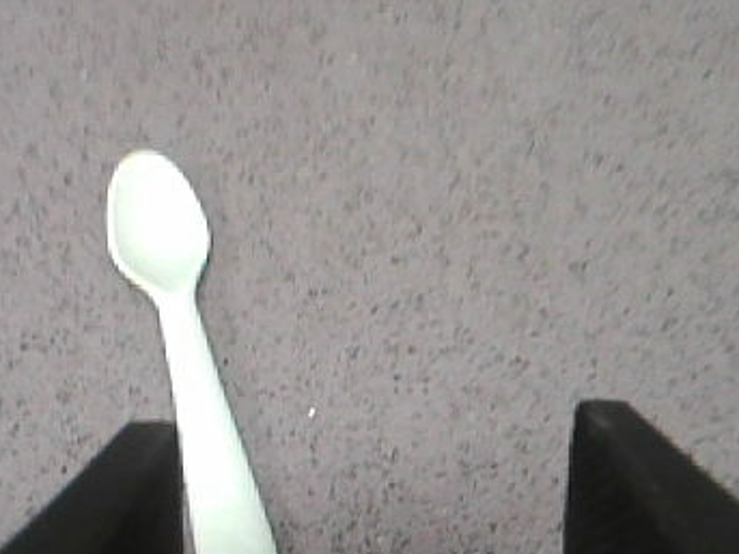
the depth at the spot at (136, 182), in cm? 37.1 centimetres
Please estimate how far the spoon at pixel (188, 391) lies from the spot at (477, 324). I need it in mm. 98 millimetres
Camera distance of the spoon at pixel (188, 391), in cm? 34.0 centimetres
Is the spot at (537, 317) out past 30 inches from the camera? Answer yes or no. no
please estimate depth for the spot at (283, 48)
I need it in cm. 40.7 centimetres
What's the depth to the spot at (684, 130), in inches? 15.7 inches
